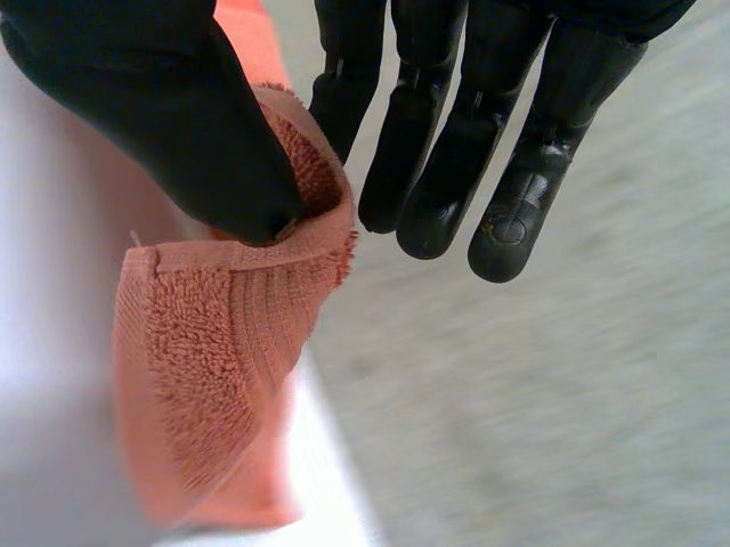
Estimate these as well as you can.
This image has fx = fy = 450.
The depth at the point at (x=368, y=242) is 61.6cm.
Seen from the camera, the point at (x=351, y=418) lies at a depth of 58.2cm.
The picture puts the point at (x=607, y=462) at a depth of 48.1cm.
From where the picture was taken, the point at (x=494, y=356) is about 53.7cm away.
